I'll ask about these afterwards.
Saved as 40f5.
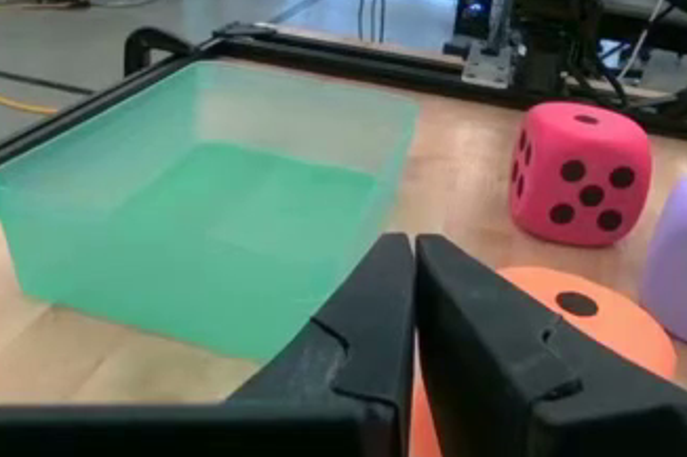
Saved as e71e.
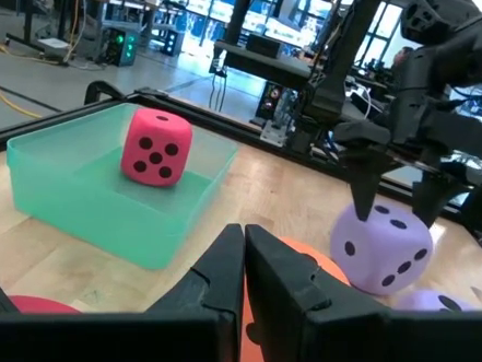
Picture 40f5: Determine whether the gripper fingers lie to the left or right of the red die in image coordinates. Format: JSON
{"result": "left"}
